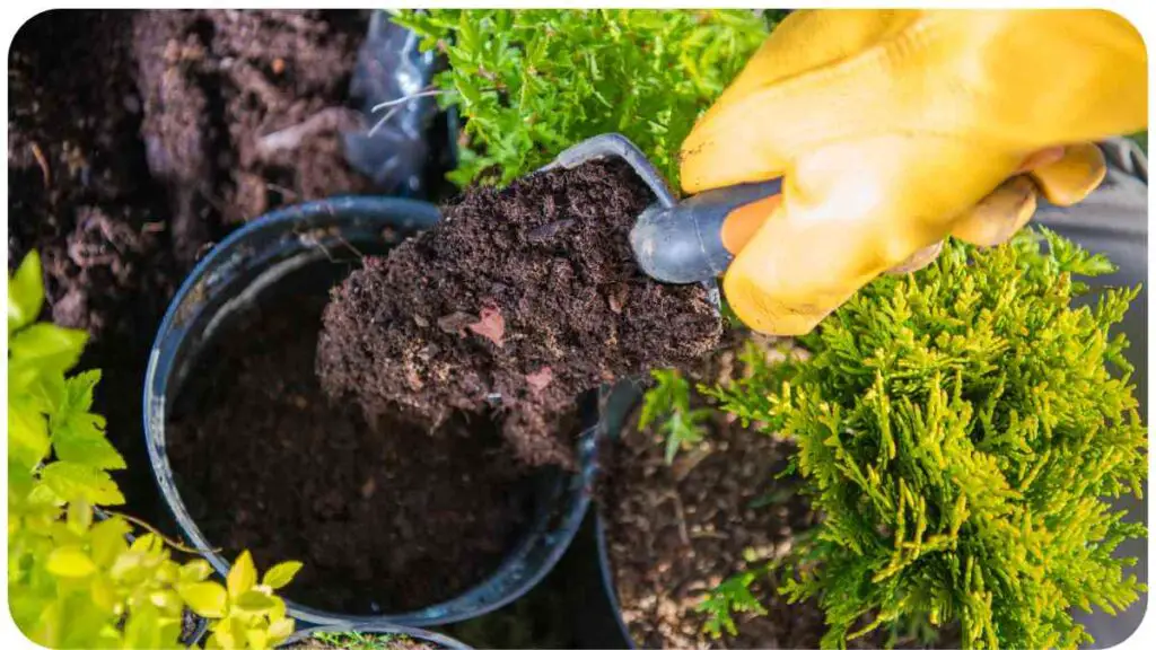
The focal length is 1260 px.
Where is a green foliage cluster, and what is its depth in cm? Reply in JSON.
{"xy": [964, 449], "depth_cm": 54.0}
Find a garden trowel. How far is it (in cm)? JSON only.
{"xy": [683, 221], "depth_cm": 46.9}
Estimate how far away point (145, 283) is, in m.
0.681
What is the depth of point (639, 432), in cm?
70.6
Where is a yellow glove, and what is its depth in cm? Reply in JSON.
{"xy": [908, 142], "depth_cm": 40.5}
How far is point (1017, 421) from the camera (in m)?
0.544
